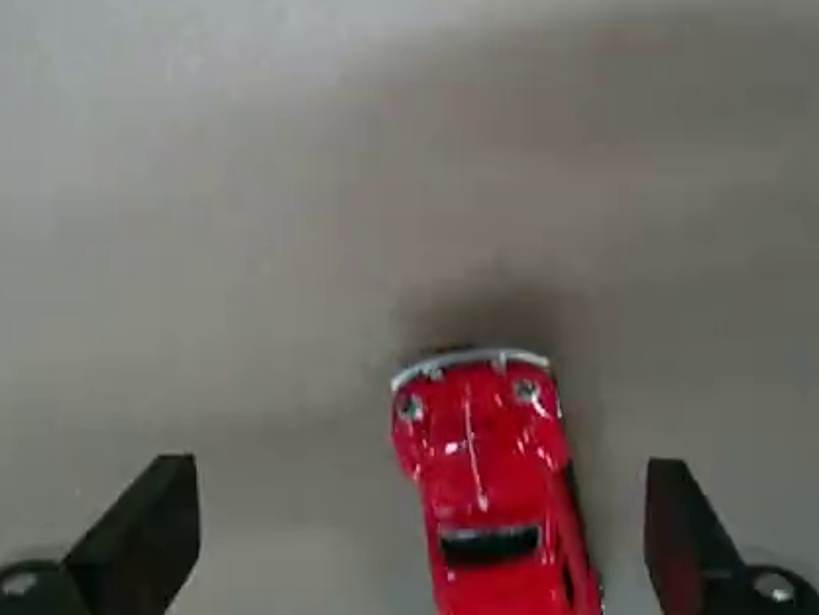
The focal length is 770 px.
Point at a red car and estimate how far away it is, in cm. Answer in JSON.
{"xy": [478, 429], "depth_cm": 19.3}
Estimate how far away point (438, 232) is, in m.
0.201
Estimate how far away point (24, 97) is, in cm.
19.9
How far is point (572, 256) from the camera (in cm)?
20.0
